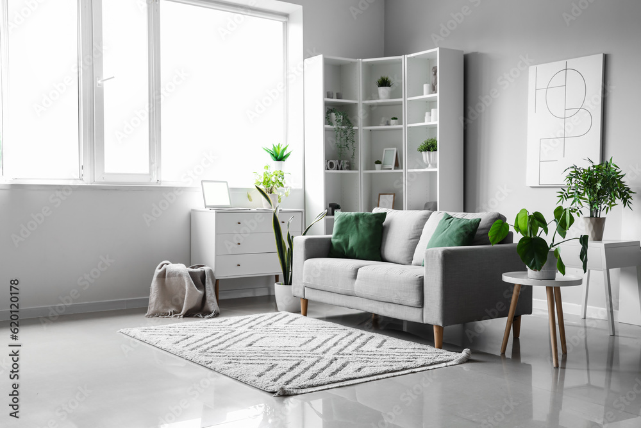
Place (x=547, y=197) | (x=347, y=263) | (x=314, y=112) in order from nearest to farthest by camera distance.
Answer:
(x=347, y=263) → (x=547, y=197) → (x=314, y=112)

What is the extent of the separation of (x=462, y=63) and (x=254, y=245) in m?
2.51

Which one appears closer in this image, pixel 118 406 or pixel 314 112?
pixel 118 406

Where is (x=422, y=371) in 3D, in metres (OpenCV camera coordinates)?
(0.52, 0.80, 3.09)

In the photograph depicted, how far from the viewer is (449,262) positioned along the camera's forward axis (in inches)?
135

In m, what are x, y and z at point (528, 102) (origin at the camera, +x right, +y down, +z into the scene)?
(1.71, -0.91, 5.04)

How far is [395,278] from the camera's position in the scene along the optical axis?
3.67 m

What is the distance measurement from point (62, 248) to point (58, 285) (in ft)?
0.98

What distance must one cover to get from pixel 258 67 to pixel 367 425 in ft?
14.5

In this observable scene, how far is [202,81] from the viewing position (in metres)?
5.70

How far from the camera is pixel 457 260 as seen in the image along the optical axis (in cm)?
347

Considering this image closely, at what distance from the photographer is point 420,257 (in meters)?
4.12

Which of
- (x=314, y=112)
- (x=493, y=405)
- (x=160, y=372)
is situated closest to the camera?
(x=493, y=405)

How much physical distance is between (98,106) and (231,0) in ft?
5.44

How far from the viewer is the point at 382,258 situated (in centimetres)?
447

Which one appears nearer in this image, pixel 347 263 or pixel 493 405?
pixel 493 405

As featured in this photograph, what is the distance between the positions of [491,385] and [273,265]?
2.89 metres

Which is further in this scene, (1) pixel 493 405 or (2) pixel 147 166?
(2) pixel 147 166

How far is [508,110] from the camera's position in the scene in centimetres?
524

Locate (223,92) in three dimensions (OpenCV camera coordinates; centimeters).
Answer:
(-93, -116, 582)

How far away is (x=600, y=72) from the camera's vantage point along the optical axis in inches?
176

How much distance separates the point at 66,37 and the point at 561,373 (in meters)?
4.37

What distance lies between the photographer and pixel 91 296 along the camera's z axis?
4.95 metres
